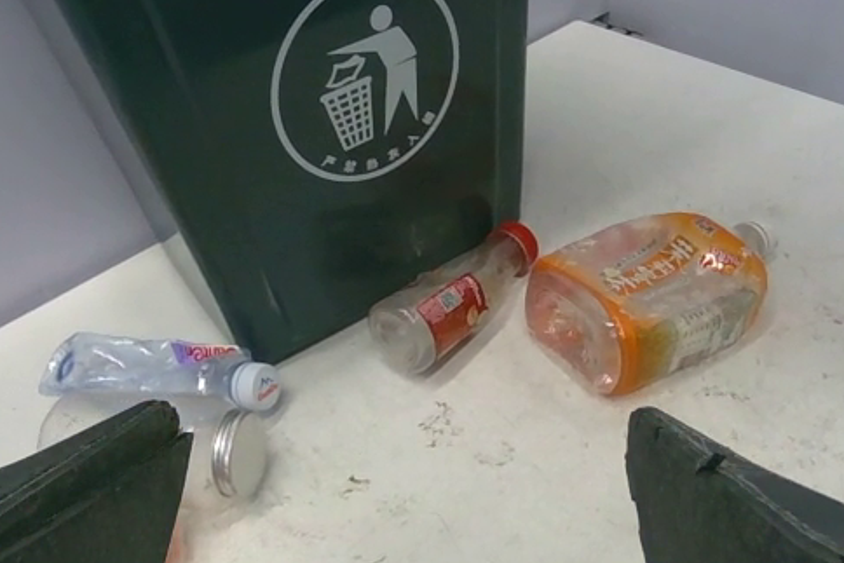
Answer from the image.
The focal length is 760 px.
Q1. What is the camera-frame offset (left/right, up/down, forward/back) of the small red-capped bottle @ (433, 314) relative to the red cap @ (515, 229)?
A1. 63 millimeters to the left; 67 millimeters down; 75 millimeters back

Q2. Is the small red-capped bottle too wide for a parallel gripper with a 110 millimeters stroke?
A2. no

